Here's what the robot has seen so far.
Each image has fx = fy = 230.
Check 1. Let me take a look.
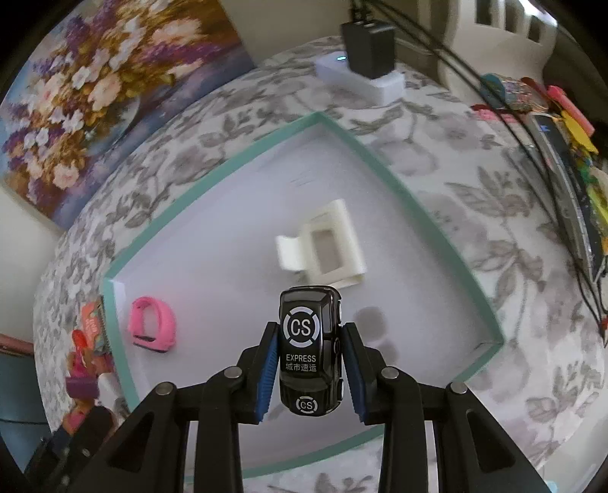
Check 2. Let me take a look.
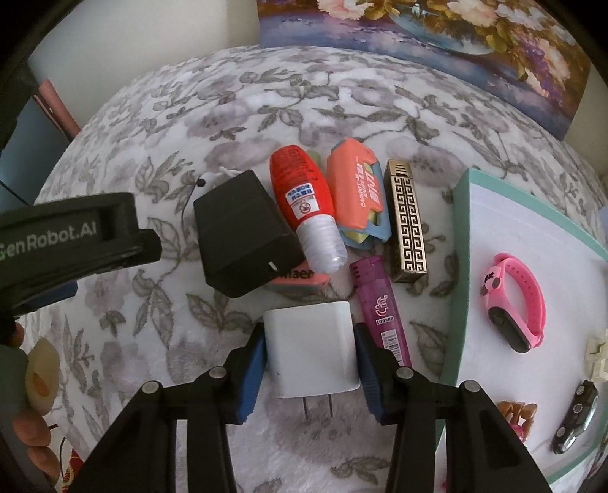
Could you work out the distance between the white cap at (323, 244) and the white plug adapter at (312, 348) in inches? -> 1.9
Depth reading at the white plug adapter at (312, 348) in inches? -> 4.0
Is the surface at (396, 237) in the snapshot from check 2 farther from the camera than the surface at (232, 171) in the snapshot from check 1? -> no
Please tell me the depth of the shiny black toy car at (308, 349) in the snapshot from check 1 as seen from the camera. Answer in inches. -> 4.0
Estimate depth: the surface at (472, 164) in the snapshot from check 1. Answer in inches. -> 6.4
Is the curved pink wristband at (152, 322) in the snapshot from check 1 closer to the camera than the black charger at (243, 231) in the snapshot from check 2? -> no
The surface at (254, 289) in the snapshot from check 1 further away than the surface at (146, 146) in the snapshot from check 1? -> no
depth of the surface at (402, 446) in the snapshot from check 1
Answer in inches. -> 1.7
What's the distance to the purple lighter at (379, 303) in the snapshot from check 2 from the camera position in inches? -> 4.7
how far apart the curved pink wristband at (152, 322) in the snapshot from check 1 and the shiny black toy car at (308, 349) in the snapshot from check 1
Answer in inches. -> 7.1
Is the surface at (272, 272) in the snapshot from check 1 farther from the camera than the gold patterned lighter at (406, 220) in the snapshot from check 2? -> yes
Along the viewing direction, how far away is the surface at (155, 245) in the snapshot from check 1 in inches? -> 8.2
